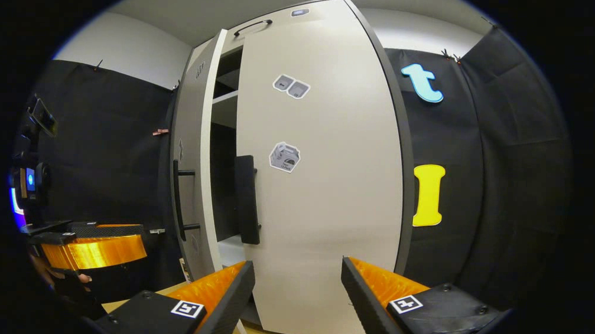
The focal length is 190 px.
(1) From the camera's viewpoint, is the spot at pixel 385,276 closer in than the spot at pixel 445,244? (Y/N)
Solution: Y
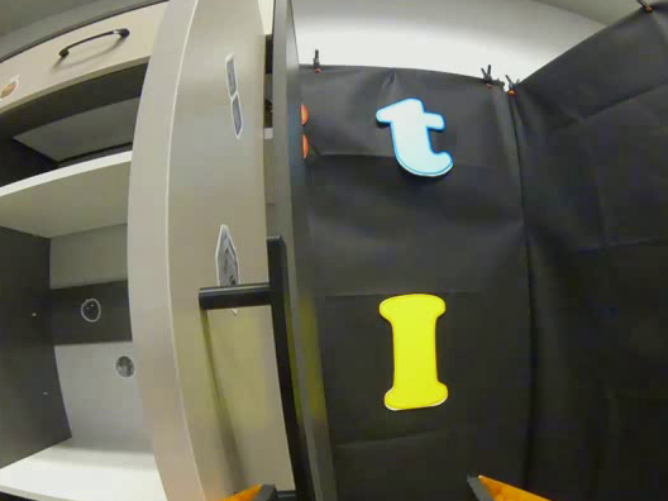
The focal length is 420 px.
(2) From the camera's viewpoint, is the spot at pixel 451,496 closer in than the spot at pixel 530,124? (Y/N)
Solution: Y
